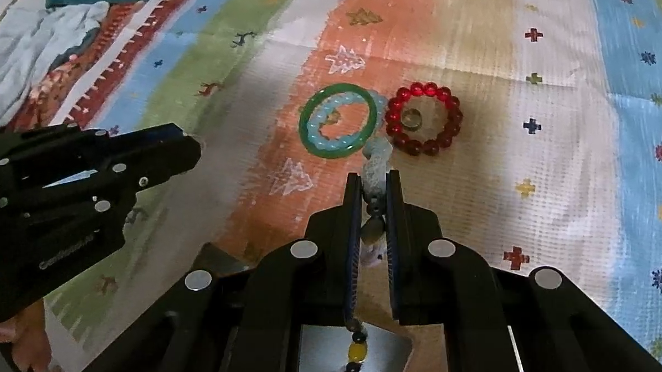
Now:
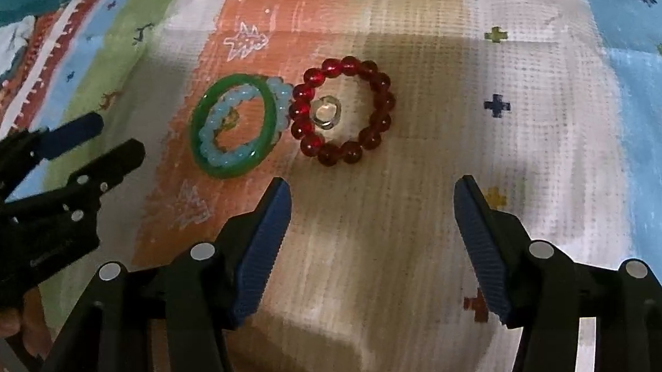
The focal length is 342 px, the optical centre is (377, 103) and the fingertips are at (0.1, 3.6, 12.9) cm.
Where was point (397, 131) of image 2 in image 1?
[462, 136]
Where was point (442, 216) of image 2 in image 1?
[490, 196]
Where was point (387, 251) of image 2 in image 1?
[450, 217]
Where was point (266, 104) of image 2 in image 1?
[370, 108]
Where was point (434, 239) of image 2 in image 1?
[484, 211]
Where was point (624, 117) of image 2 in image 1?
[620, 142]
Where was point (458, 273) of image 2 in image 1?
[500, 235]
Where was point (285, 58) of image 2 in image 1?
[378, 78]
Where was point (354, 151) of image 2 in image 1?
[433, 147]
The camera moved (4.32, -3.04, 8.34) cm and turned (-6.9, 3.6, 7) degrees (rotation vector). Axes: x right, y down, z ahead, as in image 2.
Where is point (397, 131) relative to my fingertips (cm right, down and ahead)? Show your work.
In image 1: (462, 136)
Lens distortion: small
Corrected for the turn = (462, 136) rotated by (6.9, -3.6, -7) degrees = (440, 86)
Shift in y = 86 - 131 = -45 px
Pixels from centre = 86 - 103 = -17 px
Depth = (focal length * move down - pixels from centre * move ahead) / shift = (342 * (-3.04) - (-17) * 8.34) / (-45) = (-1039.68 - (-141.78)) / (-45) = -897.9 / (-45) = 20.0 cm
Right of the camera = (x - centre x) * depth / focal length = (397 - 377) * 20.0 / 342 = 1.2 cm
Down from the camera = (y - centre y) * depth / focal length = (131 - 103) * 20.0 / 342 = 1.6 cm
Offset = (right, down, depth) - fingertips = (1.2, 1.6, 20.0) - (0.1, 3.6, 12.9) = (1.1, -2.0, 7.1) cm
Between the fingers? no
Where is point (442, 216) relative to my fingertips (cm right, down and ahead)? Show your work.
In image 1: (490, 196)
Lens distortion: small
Corrected for the turn = (490, 196) rotated by (6.9, -3.6, -7) degrees = (472, 139)
Shift in y = 139 - 216 = -77 px
Pixels from centre = 139 - 103 = 36 px
Depth = (focal length * move down - pixels from centre * move ahead) / shift = (342 * (-3.04) - 36 * 8.34) / (-77) = (-1039.68 - 300.24) / (-77) = -1339.92 / (-77) = 17.4 cm
Right of the camera ~ 3.5 cm
Down from the camera ~ 6.1 cm
Offset = (right, down, depth) - fingertips = (3.5, 6.1, 17.4) - (0.1, 3.6, 12.9) = (3.4, 2.5, 4.5) cm
Between the fingers? no
